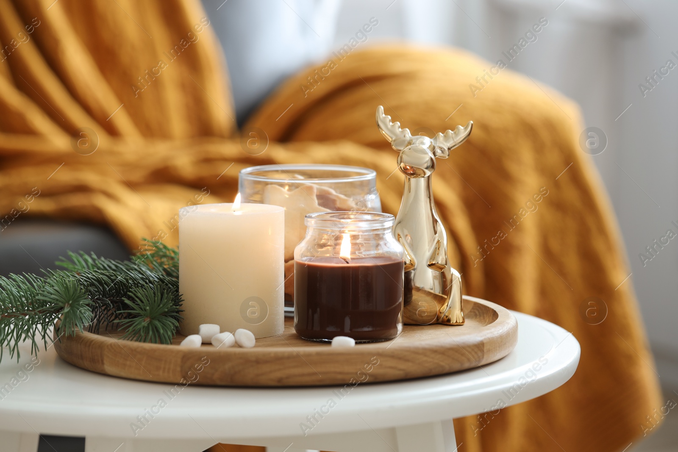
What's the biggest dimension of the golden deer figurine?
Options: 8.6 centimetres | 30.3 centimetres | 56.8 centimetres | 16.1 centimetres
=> 16.1 centimetres
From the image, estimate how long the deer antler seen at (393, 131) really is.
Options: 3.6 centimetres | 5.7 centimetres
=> 3.6 centimetres
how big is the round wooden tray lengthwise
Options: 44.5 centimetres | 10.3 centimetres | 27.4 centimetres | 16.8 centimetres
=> 27.4 centimetres
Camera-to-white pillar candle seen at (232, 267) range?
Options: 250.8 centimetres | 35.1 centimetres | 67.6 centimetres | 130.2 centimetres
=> 67.6 centimetres
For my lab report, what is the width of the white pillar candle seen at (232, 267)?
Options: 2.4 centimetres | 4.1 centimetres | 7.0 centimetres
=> 7.0 centimetres
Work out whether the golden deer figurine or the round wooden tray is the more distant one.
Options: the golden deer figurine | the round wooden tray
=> the golden deer figurine
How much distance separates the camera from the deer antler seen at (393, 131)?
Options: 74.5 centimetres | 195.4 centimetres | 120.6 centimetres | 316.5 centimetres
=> 74.5 centimetres
